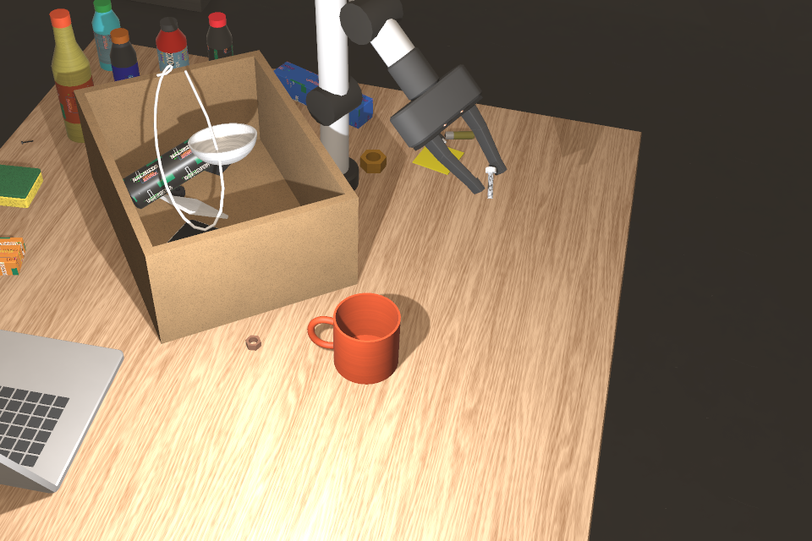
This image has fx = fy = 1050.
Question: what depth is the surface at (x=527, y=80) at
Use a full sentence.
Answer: Looking through the camera, the surface at (x=527, y=80) is about 3.17m away.

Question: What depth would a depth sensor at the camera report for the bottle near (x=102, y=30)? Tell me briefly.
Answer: The camera is separated from the bottle near (x=102, y=30) by 1.88m.

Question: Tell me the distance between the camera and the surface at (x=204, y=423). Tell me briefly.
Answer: The surface at (x=204, y=423) sits 1.38m from the camera.

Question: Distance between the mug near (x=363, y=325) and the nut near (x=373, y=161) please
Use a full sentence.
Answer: In the real scene, the mug near (x=363, y=325) and the nut near (x=373, y=161) are separated by 0.37m, point to point.

